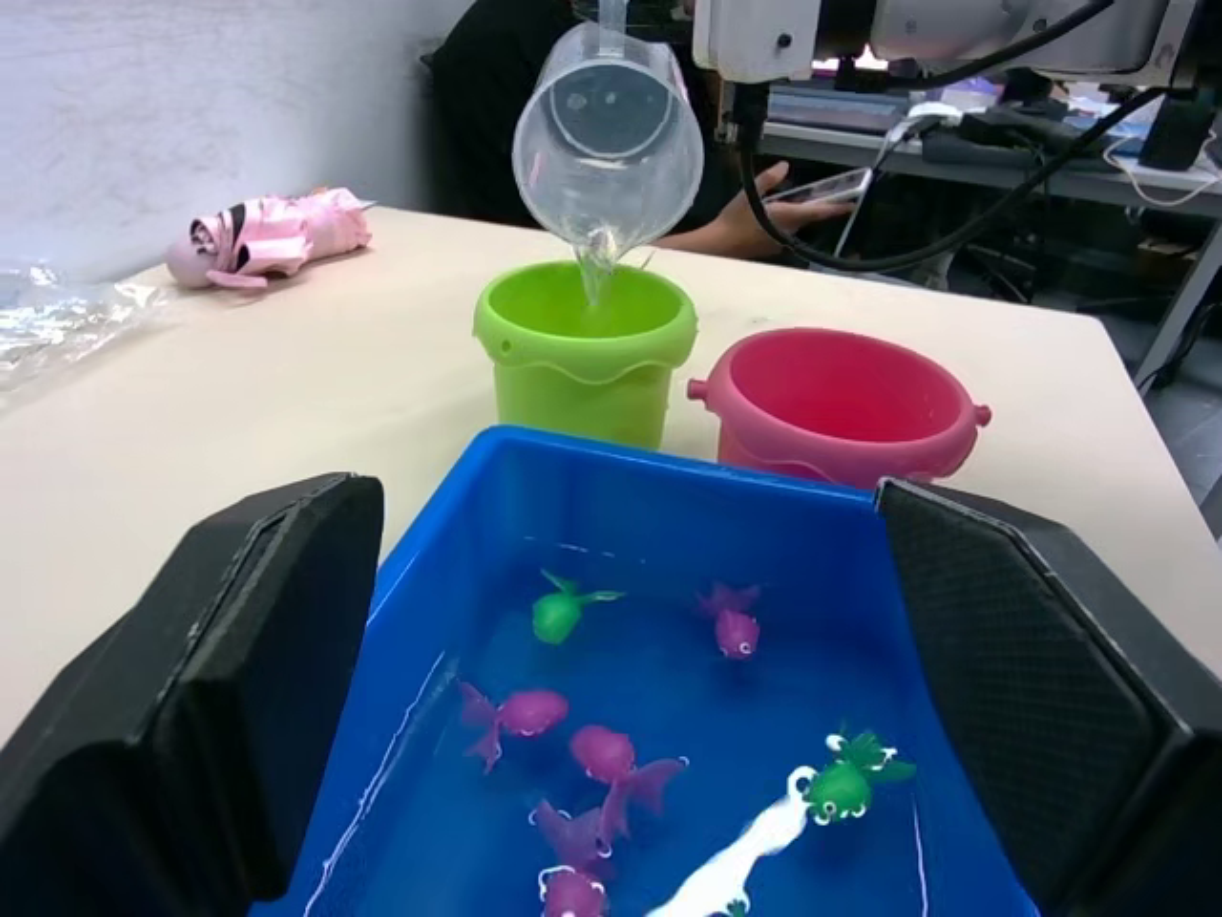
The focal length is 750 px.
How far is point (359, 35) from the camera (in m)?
0.80
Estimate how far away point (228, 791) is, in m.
0.06
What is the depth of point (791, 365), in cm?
36.0
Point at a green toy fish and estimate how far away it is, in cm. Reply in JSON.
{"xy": [837, 793], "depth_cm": 22.0}
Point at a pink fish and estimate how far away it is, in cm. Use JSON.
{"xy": [736, 631], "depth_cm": 27.5}
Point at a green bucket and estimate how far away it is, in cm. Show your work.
Pixel: (583, 371)
Edges: (475, 329), (678, 364)
Size in the image = √((678 − 475)² + (364 − 329)²) = 206 px
Physical size ≈ 9.6 cm
Depth = focal length × physical size / size in the image = 750 × 9.6 / 206 = 35.0 cm
